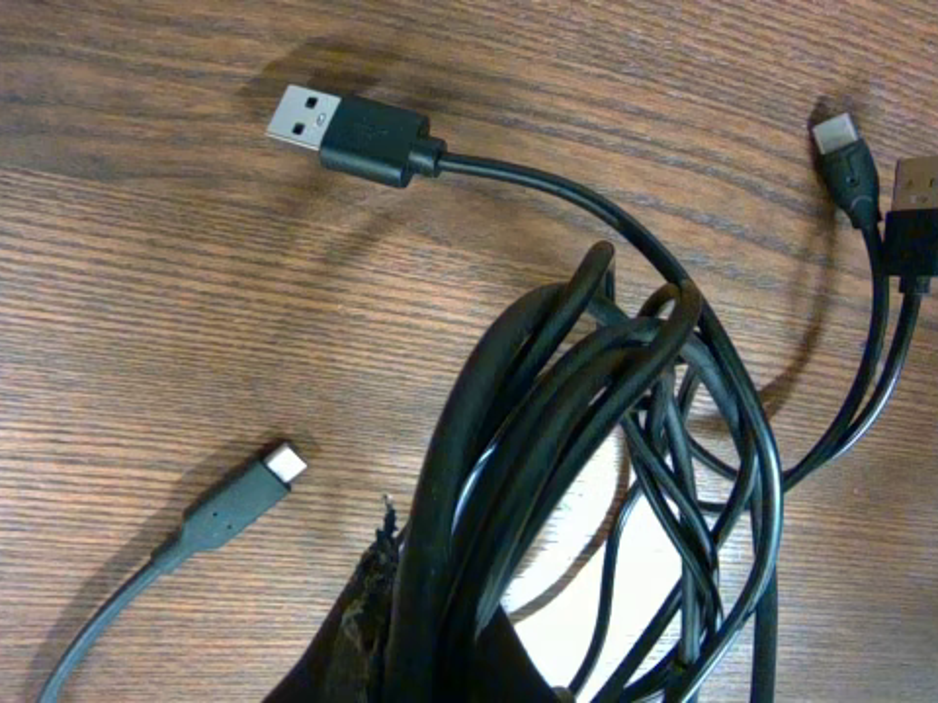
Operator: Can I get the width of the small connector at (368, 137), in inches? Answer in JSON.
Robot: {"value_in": 0.6}
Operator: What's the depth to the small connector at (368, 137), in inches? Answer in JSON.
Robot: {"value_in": 4.9}
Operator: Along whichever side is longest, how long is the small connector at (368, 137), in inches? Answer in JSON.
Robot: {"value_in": 1.3}
